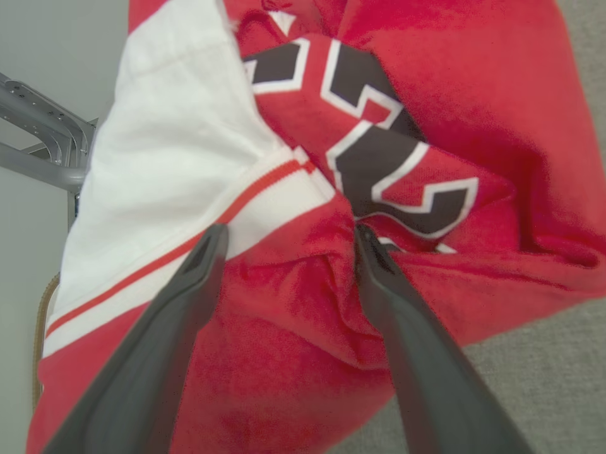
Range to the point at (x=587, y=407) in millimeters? 117
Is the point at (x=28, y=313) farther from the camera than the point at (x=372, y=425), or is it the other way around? point at (x=28, y=313)
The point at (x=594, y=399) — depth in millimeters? 117
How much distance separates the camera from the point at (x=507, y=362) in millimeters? 127
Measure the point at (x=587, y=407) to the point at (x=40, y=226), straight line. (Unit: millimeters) 699
